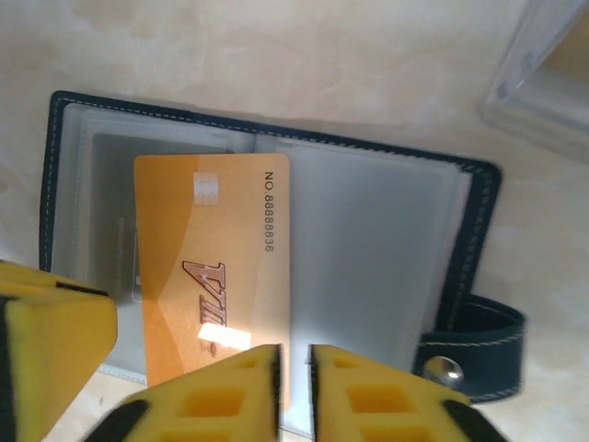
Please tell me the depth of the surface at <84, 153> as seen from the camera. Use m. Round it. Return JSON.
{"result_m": 0.14}
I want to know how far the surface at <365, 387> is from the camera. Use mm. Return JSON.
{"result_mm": 70}
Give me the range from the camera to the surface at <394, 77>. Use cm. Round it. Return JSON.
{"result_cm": 11}
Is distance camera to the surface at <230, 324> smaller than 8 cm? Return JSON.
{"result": false}
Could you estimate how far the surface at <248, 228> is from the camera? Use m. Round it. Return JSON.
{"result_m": 0.12}
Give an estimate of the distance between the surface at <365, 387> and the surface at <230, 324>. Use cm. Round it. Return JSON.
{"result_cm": 6}
